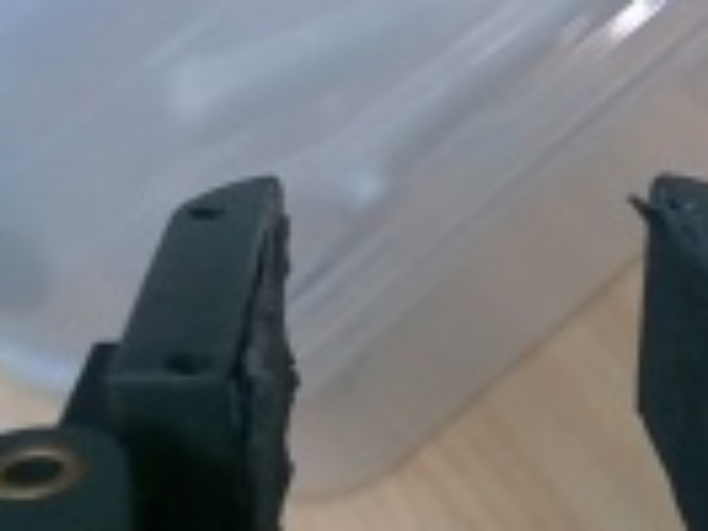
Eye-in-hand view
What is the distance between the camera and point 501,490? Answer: 0.252 meters
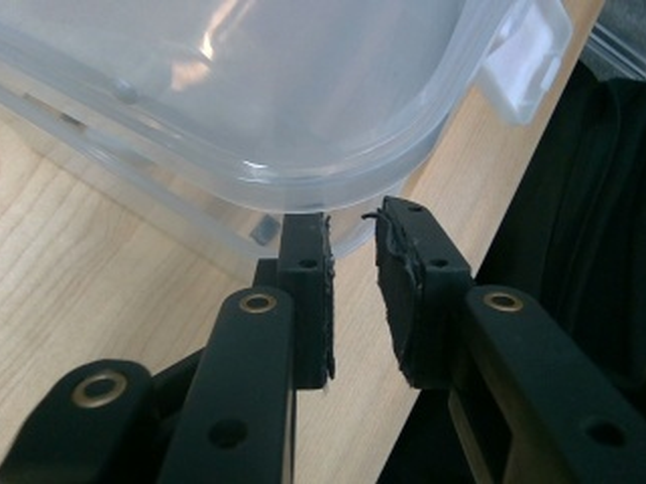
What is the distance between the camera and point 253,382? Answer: 0.057 meters
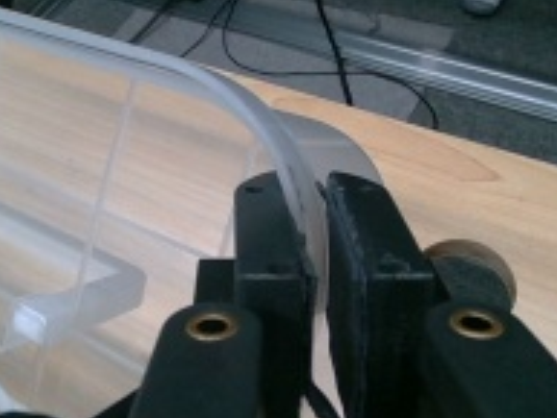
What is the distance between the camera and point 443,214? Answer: 0.329 meters
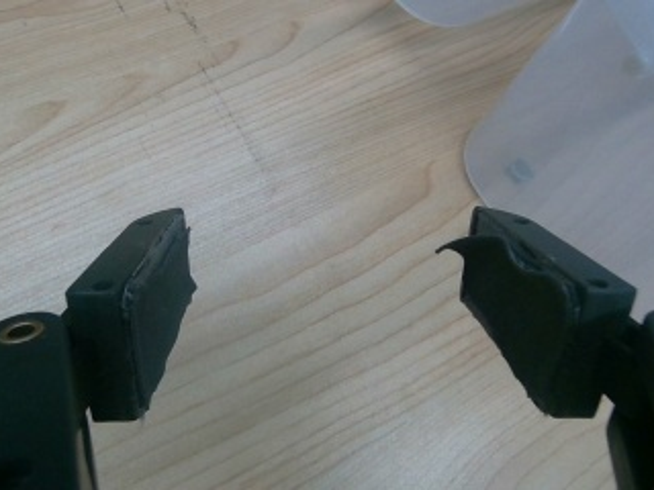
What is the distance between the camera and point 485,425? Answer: 0.169 meters
